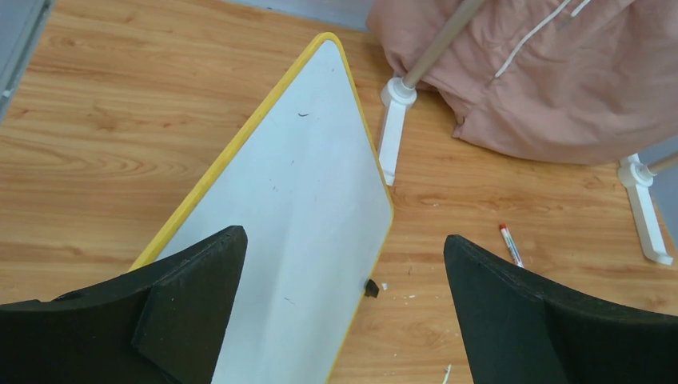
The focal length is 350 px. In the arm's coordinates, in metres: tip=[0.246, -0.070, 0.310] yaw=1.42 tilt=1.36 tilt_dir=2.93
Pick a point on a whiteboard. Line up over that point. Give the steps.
Whiteboard: at (297, 188)
Going straight down, the gripper lands at: (291, 302)
Offset right in the picture ~ -0.010 m
Offset up in the picture ~ 0.078 m
Picture right, in the arm's axes = (cos(yaw), sin(yaw)) = (cos(1.42), sin(1.42)) = (0.150, 0.989)
Picture up, in the arm's axes = (-sin(yaw), cos(yaw)) = (-0.989, 0.150)
Move = offset right * picture right + offset up * picture up = -0.010 * (0.150, 0.989) + 0.078 * (-0.989, 0.150) = (-0.079, 0.002) m
Target = tip + move = (0.246, -0.070) + (-0.079, 0.002) = (0.167, -0.068) m
Length of the move = sqrt((-0.079)**2 + 0.002**2) = 0.079 m
Lined up already (within 0.02 m)? 0.079 >= 0.02, so no
